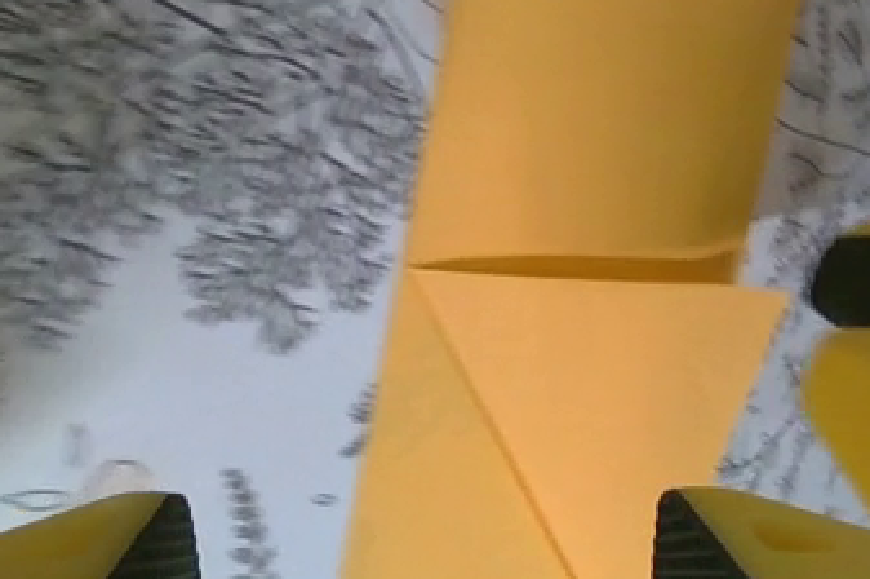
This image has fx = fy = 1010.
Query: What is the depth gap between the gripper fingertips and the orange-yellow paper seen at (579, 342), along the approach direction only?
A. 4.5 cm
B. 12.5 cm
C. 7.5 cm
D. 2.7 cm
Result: C
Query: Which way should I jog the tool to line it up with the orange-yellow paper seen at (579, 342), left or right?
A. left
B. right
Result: B
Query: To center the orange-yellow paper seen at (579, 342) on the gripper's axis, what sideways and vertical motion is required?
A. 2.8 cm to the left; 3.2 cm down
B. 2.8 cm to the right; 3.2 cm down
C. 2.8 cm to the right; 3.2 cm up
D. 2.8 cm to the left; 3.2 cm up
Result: B
